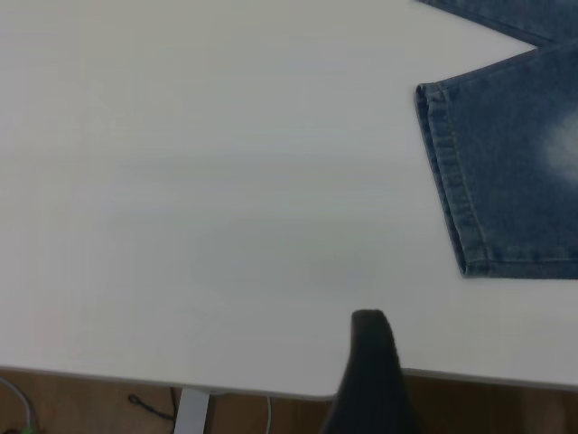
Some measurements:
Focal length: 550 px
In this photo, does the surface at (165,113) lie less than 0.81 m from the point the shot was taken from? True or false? true
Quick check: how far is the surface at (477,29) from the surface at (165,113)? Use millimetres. 269 mm
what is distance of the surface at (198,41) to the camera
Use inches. 18.6 in
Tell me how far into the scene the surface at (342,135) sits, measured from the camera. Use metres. 0.439 m
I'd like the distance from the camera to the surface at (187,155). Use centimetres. 43.6 cm
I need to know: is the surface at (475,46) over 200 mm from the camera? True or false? true
